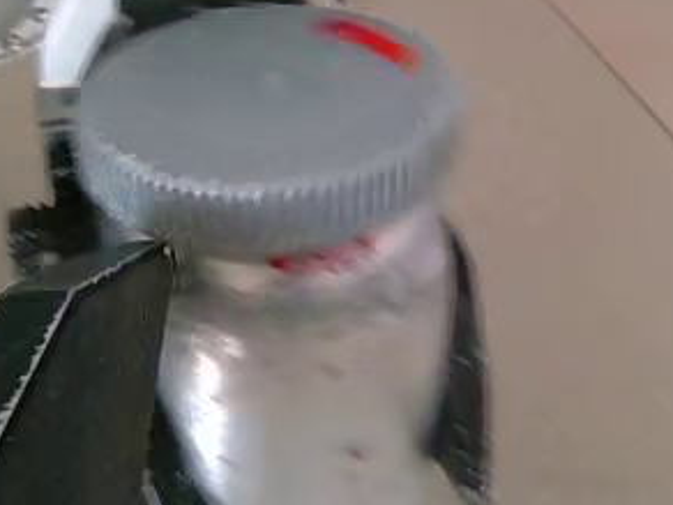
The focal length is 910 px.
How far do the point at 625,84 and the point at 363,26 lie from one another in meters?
0.424

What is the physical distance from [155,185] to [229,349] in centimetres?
2.5

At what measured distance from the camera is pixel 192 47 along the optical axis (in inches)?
5.30

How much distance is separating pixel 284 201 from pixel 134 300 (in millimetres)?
20

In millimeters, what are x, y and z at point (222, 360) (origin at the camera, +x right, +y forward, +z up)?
(-14, 118, -14)

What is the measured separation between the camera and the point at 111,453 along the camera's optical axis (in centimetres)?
8.2

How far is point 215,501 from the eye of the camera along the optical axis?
0.438ft

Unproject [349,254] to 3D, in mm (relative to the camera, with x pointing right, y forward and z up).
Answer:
(2, 109, 0)

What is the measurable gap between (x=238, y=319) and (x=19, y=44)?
0.149 metres

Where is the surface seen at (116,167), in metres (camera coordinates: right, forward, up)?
(-0.025, 0.107, 0.010)

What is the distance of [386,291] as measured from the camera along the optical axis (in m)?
0.117

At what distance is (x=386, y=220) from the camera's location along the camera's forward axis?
4.19 inches

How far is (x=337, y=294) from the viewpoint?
114 millimetres

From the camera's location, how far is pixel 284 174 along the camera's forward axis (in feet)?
0.334

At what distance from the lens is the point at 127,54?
135 mm

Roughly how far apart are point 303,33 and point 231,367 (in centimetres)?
5.2

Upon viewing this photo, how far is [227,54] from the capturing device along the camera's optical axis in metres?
0.131

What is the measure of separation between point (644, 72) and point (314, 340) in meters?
0.470
